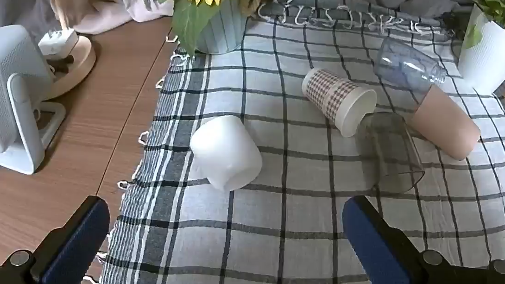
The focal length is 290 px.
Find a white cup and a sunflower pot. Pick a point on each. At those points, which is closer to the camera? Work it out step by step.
White cup: at (227, 153), depth ≈ 30.2 cm
Sunflower pot: at (220, 25), depth ≈ 45.8 cm
Comparison: 30.2 < 45.8
Answer: white cup
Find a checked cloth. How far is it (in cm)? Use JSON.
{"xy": [252, 266], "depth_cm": 26.9}
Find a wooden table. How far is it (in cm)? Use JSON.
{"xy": [118, 99], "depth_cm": 45.6}
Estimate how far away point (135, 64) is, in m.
0.520
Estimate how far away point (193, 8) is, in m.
0.360
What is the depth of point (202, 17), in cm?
35.0
